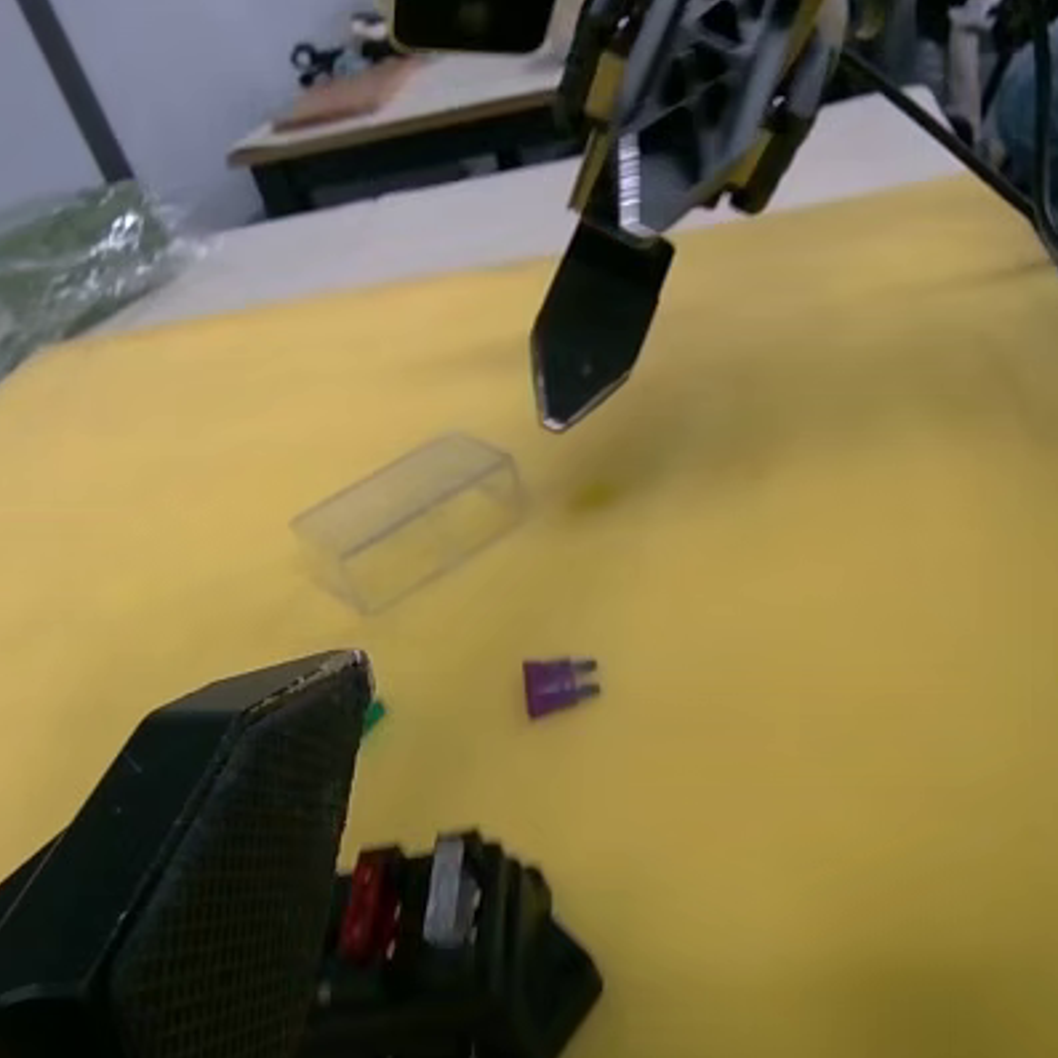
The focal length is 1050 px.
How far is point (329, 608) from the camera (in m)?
0.32
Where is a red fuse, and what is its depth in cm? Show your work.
Pixel: (371, 912)
Edges: (367, 854), (367, 963)
Size in the image = 963 − 854 = 109 px
Physical size ≈ 1.8 cm
Distance from the camera = focal length × physical size ÷ size in the image = 1050 × 1.8 ÷ 109 = 17.3 cm
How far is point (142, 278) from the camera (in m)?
0.74
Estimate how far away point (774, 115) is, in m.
0.23
